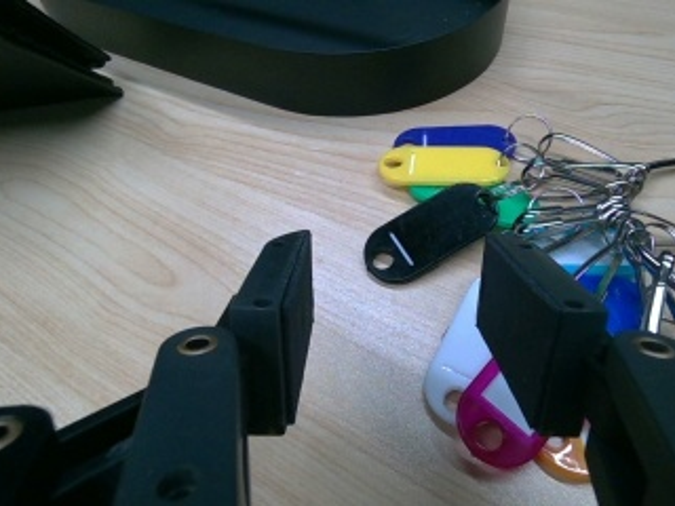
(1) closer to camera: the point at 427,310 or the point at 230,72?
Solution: point at 427,310
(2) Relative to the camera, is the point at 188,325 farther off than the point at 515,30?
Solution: no
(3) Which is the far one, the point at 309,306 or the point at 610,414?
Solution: point at 309,306
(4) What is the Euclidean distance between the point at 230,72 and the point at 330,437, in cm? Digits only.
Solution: 17
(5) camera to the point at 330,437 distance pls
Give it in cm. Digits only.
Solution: 12
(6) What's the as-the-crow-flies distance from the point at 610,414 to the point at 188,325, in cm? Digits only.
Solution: 12
